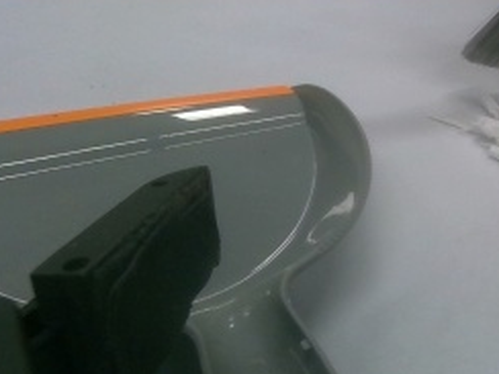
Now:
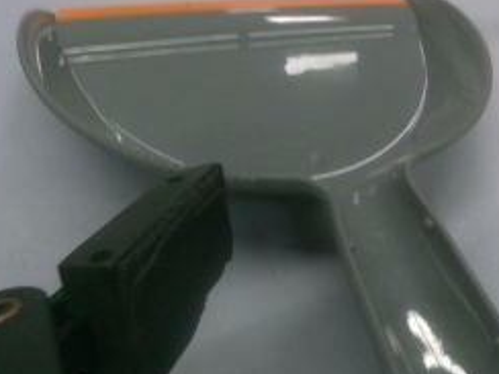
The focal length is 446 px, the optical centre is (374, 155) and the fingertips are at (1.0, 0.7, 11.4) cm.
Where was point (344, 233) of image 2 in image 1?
out of view
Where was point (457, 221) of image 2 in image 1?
[347, 322]
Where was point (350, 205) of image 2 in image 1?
[225, 331]
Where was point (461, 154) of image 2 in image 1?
[351, 247]
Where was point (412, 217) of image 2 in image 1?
[287, 340]
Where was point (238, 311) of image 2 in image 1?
out of view
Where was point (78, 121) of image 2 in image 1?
out of view
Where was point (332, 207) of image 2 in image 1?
[199, 348]
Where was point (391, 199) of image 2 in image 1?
[266, 322]
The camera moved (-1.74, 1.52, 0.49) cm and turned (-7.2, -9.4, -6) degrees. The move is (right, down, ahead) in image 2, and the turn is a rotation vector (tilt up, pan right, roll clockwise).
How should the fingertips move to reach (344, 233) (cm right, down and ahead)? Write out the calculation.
Same point in image 1: out of view, so can't triangulate
Estimated depth ≈ 11.3 cm
Right of the camera = (x − centre x) × depth ÷ focal length = (344 − 374) × 11.3 ÷ 446 = -0.8 cm
Down from the camera = (y − centre y) × depth ÷ focal length = (233 − 155) × 11.3 ÷ 446 = 2.0 cm
From the fingertips = (right, down, depth) − fingertips = (-0.8, 2.0, 11.3) − (1.0, 0.7, 11.4) = (-1.8, 1.3, -0.1) cm
If I closed now, would that point be between the fingertips? maybe
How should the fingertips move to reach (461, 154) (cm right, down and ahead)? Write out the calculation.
Same point in image 1: (351, 247)
Lens distortion: small
Without the rotation = (351, 247) rotated by (7.2, 9.4, 6) degrees = (418, 191)
Shift in x = 418 − 461 = -43 px
Pixels from centre = 418 − 374 = 44 px
Depth = (focal length × move right − pixels from centre × move ahead) ÷ shift = (446 × (-1.74) − 44 × 0.49) ÷ (-43) = (-776.04 − 21.56) ÷ (-43) = -797.6 ÷ (-43) = 18.5 cm
Right of the camera = (x − centre x) × depth ÷ focal length = (461 − 374) × 18.5 ÷ 446 = 3.6 cm
Down from the camera = (y − centre y) × depth ÷ focal length = (154 − 155) × 18.5 ÷ 446 = 0.0 cm
From the fingertips = (right, down, depth) − fingertips = (3.6, 0.0, 18.5) − (1.0, 0.7, 11.4) = (2.6, -0.7, 7.1) cm
If I closed now, would that point be between the fingertips? no
